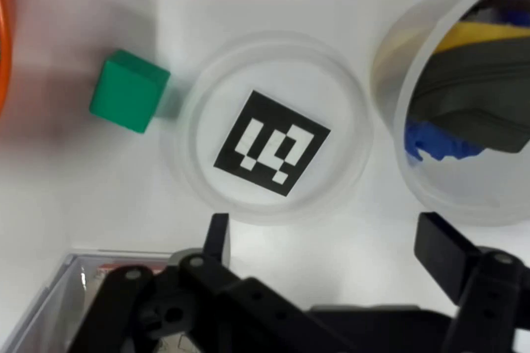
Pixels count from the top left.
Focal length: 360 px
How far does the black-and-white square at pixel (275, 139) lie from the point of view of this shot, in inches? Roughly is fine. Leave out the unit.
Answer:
9
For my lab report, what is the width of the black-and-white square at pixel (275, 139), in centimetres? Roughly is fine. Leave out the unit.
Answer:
5
